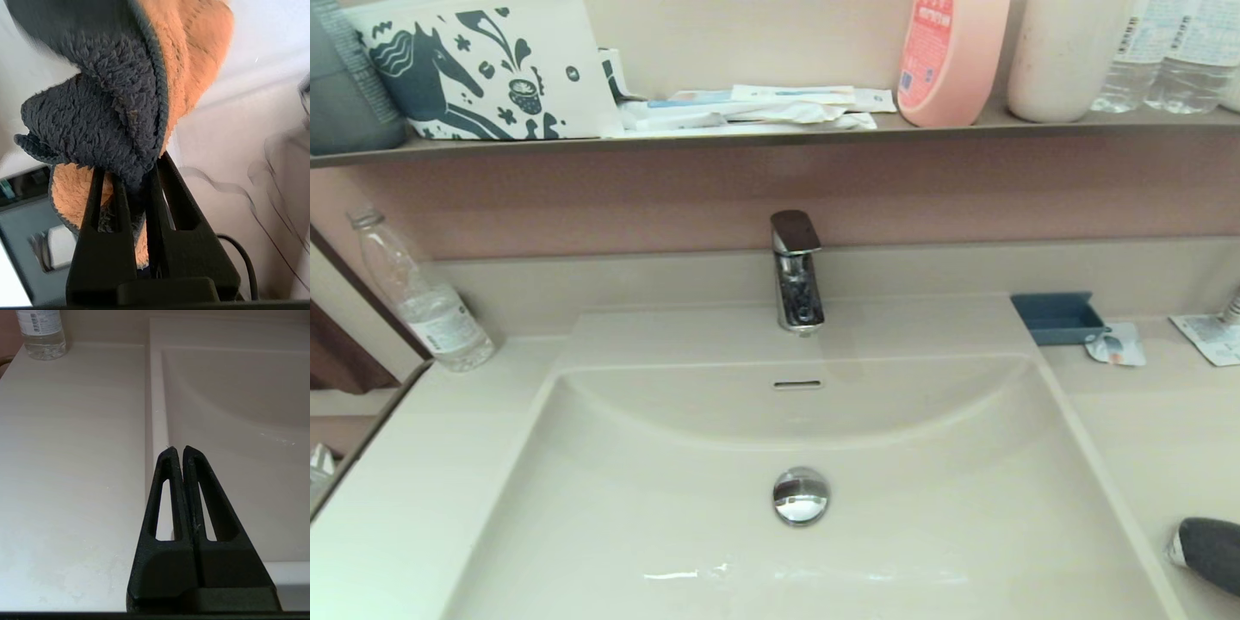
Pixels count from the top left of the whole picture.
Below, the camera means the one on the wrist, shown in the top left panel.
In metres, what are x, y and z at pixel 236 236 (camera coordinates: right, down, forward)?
(0.439, 0.447, 1.596)

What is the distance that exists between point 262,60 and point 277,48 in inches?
0.52

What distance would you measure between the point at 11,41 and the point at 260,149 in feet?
4.338

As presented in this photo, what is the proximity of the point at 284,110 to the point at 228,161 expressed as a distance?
1.045ft

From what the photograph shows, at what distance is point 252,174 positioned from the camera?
142.2cm

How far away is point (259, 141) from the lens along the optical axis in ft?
4.414

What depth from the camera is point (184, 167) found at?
130.7 cm

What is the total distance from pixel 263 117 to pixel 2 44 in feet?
4.112

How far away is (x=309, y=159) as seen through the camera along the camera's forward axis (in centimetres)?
125.5

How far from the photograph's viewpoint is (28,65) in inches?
7.37

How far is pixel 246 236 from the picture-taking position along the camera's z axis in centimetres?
161.1

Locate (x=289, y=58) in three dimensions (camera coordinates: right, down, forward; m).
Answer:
(0.105, -0.077, 0.238)

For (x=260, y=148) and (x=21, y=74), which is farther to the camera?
(x=260, y=148)

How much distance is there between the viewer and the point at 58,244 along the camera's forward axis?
0.353 meters

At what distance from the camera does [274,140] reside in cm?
136.1
